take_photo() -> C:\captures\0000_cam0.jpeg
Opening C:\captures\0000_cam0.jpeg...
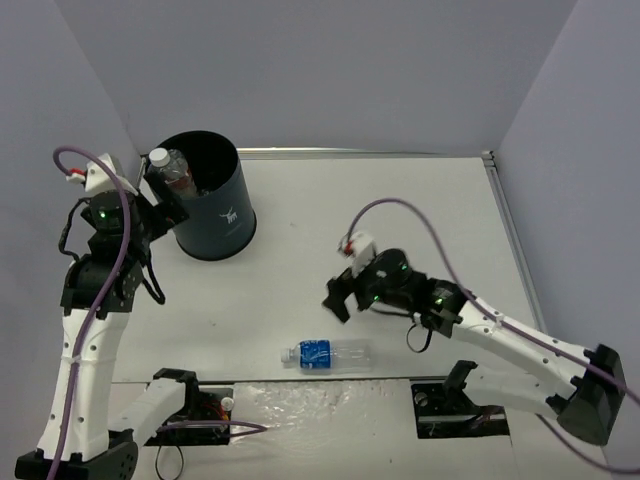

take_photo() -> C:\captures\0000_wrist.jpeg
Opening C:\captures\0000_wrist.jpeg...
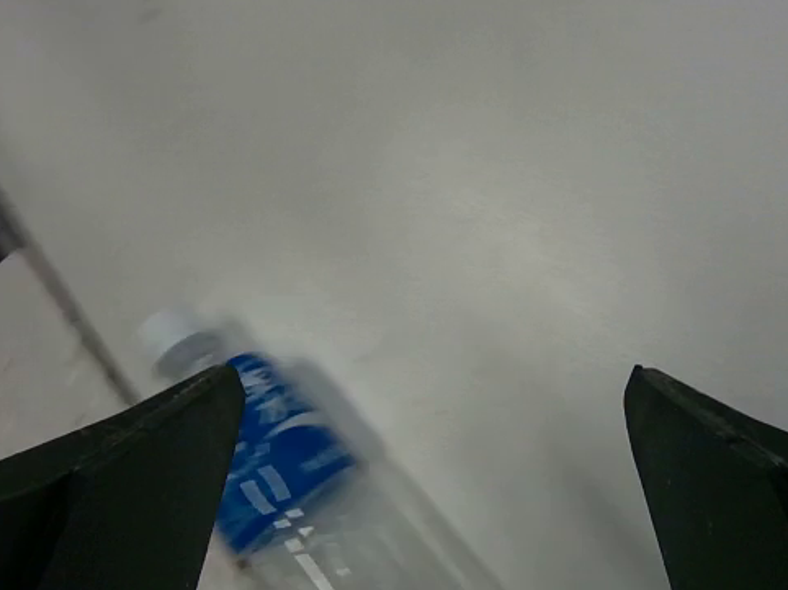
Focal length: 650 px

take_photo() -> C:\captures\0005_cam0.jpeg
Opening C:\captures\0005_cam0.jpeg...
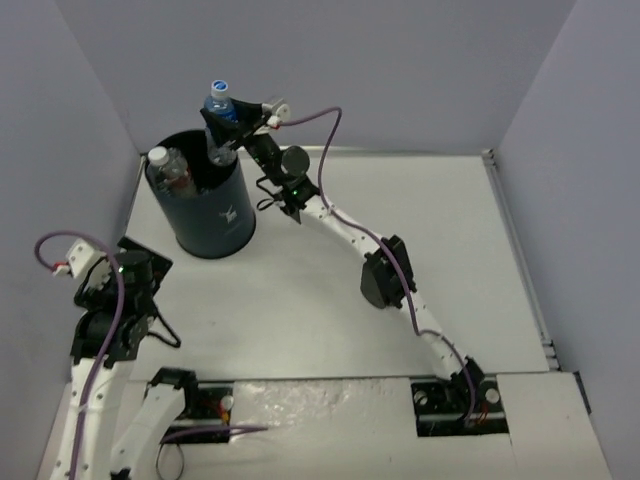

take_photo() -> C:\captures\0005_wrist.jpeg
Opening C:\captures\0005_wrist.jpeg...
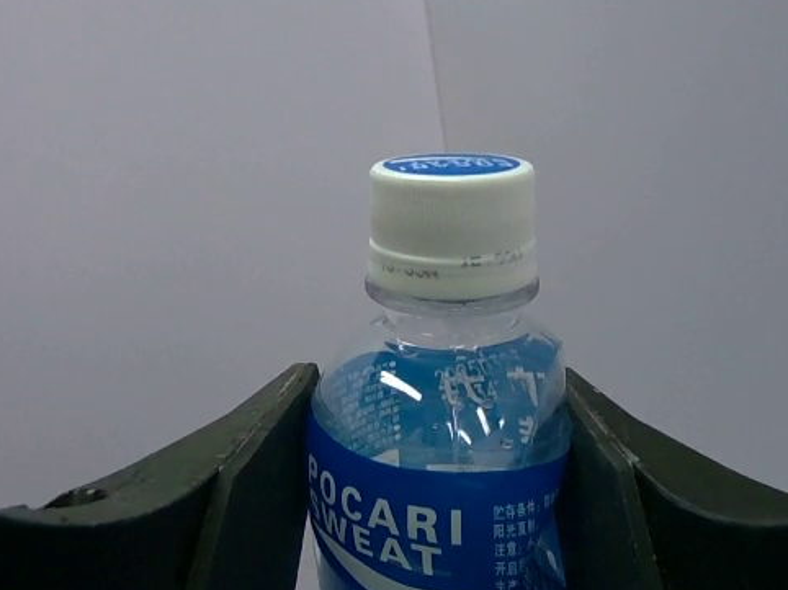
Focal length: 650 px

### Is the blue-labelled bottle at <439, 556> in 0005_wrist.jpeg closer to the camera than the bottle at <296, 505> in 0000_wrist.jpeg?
yes

